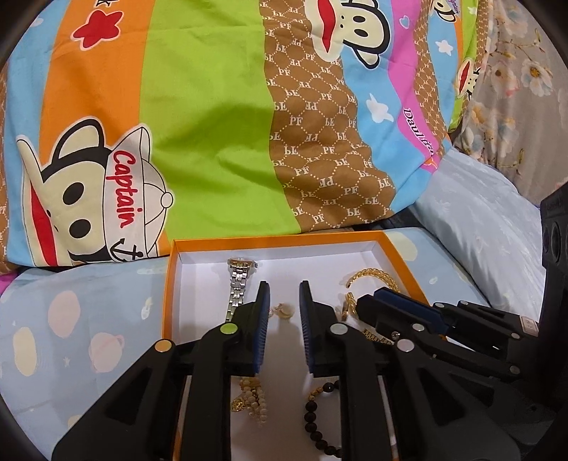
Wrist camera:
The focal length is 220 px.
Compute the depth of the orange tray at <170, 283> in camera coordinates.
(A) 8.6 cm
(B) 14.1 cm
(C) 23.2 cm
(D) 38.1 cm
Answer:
B
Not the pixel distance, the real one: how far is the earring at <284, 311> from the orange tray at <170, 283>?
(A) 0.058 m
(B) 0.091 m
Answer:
B
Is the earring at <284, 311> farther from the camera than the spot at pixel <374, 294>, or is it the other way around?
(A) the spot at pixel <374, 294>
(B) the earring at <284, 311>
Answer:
B
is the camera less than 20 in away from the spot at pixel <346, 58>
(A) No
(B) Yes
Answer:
B
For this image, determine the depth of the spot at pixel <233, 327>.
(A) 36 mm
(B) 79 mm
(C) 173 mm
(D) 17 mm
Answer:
B
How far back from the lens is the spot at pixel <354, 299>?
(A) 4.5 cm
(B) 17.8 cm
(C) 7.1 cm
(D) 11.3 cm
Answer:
B
